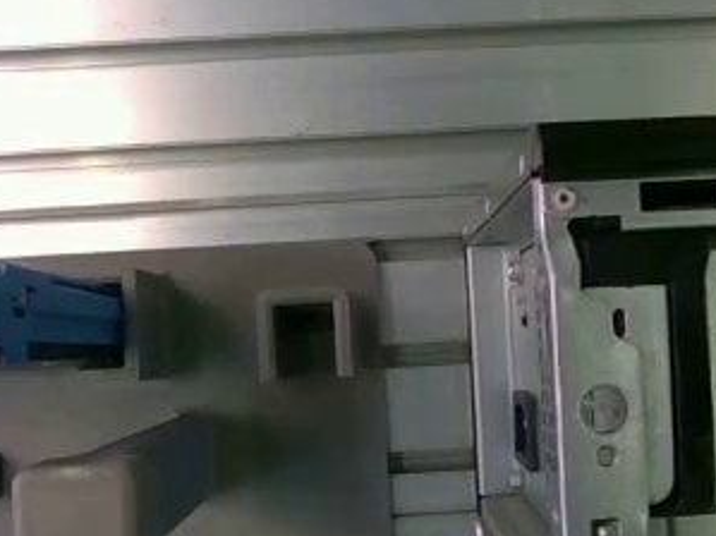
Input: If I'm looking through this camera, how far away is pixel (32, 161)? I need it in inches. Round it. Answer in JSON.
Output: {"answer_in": 14}
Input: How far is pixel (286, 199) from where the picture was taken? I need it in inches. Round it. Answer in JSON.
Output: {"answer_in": 14}
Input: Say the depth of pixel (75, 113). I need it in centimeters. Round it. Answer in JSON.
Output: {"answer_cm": 36}
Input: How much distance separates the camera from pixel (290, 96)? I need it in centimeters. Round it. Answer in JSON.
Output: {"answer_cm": 36}
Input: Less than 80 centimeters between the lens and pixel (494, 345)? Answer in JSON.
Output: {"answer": true}
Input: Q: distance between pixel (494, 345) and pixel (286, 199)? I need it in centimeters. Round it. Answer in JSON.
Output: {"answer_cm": 9}
